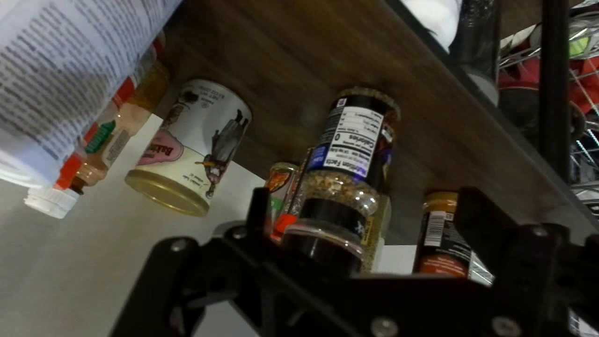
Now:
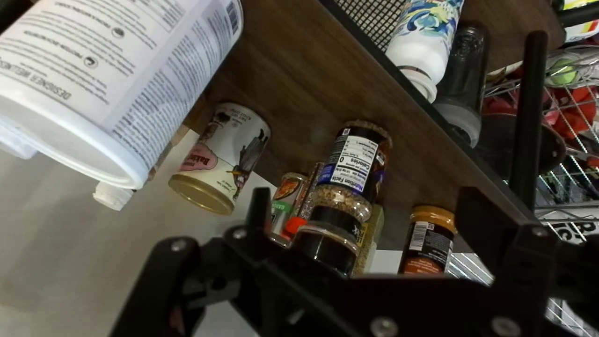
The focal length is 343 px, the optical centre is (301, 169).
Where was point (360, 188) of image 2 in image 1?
[363, 172]
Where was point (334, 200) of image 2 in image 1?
[330, 190]
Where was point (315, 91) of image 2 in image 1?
[298, 51]
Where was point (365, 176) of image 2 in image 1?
[368, 157]
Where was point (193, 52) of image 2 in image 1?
out of view
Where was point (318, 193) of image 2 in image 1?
[309, 181]
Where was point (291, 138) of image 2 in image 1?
[277, 120]
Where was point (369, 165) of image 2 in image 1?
[374, 143]
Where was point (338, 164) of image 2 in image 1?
[332, 143]
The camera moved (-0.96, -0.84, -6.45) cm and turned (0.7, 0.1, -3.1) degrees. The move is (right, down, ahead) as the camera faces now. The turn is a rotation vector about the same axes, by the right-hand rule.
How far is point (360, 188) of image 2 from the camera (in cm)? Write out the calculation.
Same point in image 1: (363, 172)
Lens distortion: small
Corrected for the turn = (363, 172) rotated by (-0.7, -0.1, 3.1) degrees = (362, 180)
Parallax in y = 180 - 188 = -8 px, too small to triangulate
Depth ≈ 27.6 cm
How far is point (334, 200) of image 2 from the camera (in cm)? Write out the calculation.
Same point in image 1: (330, 190)
Lens distortion: small
Corrected for the turn = (330, 190) rotated by (-0.7, -0.1, 3.1) degrees = (328, 196)
Parallax in x = 328 - 334 = -6 px, too small to triangulate
Depth ≈ 27.4 cm
